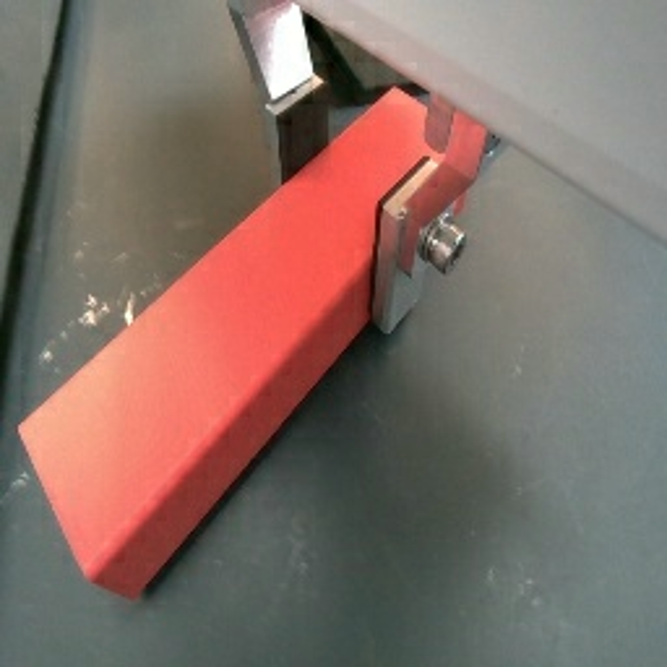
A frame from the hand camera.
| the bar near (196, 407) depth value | 112 mm |
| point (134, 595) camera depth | 109 mm |
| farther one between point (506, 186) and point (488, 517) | Point (506, 186) |
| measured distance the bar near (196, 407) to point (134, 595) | 41 mm |
